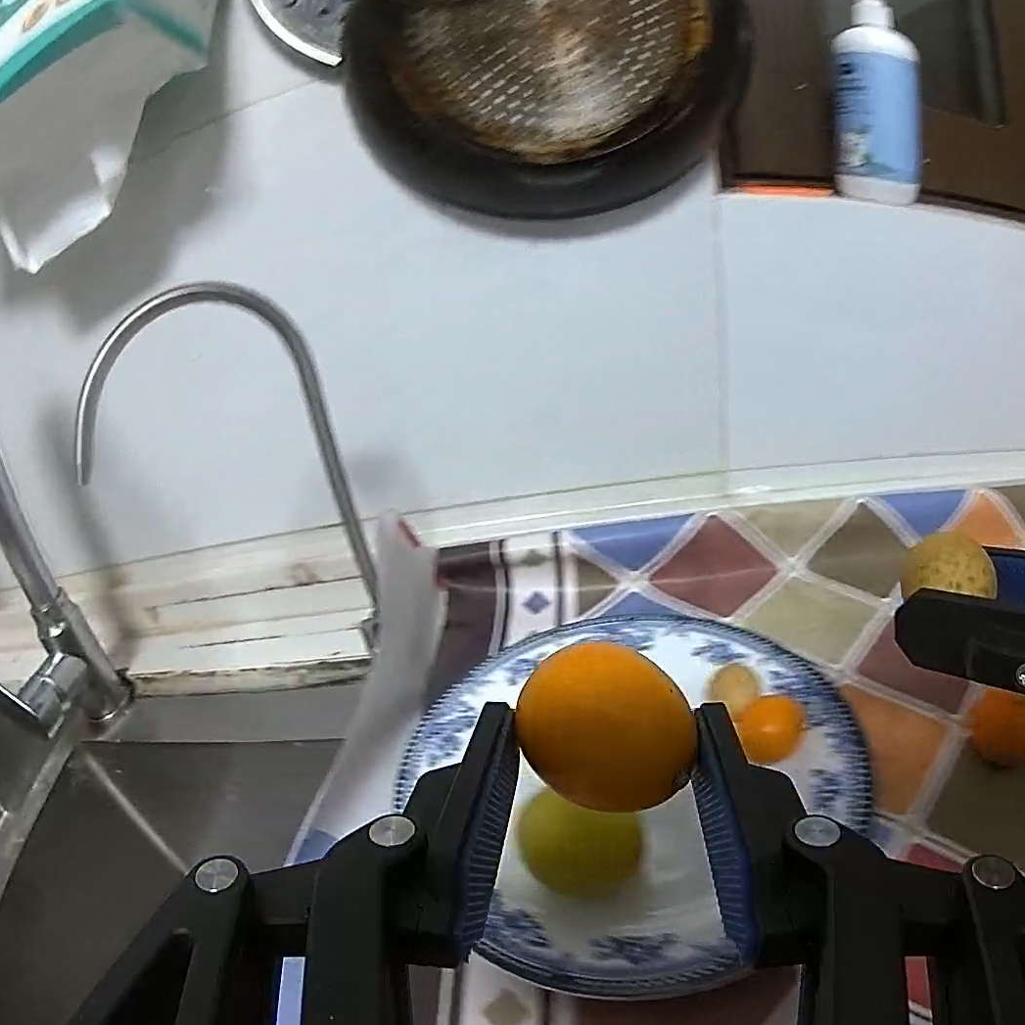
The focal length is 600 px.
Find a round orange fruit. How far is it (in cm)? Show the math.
Position in the image: (607, 729)
Edges: (540, 663), (671, 794)
Size in pixels = sqrt((671 - 540)^2 + (794 - 663)^2) = 185 px
Real size: about 3.5 cm
Depth = focal length * real size / size in pixels = 600 * 3.5 / 185 = 11.4 cm
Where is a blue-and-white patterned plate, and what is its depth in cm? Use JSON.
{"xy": [656, 937], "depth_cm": 19.4}
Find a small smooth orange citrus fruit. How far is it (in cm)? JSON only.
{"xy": [769, 729], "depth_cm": 25.8}
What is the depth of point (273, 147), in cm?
25.5
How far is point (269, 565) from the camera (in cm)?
39.6
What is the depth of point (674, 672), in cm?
32.2
